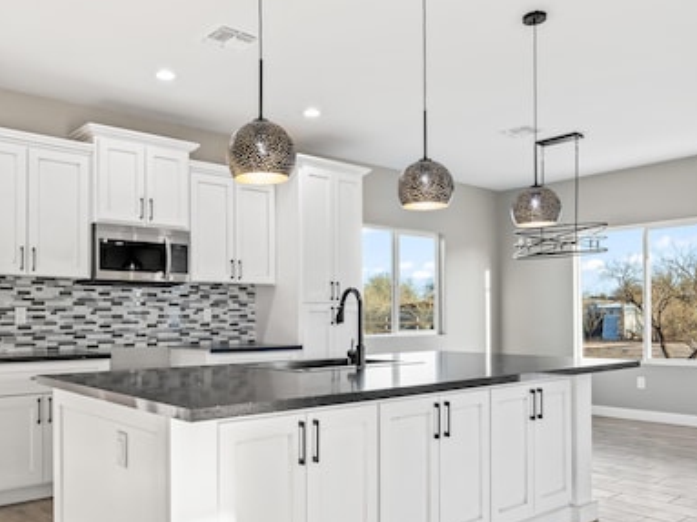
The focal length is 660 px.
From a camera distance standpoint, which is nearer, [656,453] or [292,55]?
[292,55]

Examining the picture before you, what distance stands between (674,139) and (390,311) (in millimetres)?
3148

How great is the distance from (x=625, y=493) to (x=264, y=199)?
3.52 m

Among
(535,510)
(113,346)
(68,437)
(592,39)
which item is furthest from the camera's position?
(113,346)

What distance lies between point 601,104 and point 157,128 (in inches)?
138

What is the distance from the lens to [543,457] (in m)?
3.45

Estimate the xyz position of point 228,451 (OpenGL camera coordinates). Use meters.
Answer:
(-0.39, -0.63, -2.09)

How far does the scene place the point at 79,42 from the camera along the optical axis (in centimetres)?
386

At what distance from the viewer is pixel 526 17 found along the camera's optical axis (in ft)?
12.4

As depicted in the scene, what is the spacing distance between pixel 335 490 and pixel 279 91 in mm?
3242

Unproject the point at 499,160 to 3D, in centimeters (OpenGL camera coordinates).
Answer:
(155, 103, -715)

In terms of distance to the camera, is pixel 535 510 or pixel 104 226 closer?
pixel 535 510

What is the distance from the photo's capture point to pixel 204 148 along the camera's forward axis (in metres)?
5.72

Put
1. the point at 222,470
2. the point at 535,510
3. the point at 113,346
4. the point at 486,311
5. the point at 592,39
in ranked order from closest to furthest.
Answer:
the point at 222,470, the point at 535,510, the point at 592,39, the point at 113,346, the point at 486,311

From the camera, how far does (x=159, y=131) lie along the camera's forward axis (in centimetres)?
542

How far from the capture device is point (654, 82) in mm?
4909

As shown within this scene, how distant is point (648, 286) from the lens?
747 cm

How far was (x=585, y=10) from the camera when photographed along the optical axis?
3.73m

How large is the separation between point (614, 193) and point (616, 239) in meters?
0.51

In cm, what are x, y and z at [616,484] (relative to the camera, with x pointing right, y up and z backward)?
(180, -152, -453)

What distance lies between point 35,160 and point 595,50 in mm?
3657

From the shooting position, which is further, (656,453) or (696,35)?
(656,453)

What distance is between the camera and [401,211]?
7505 mm
